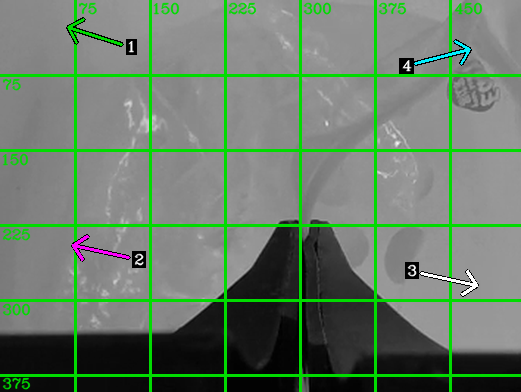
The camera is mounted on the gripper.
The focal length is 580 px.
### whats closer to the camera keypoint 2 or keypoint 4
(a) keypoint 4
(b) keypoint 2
b

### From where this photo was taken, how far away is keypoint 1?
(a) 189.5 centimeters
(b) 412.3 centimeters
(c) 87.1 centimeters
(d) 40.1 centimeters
d

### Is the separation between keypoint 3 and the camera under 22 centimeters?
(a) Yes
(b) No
b

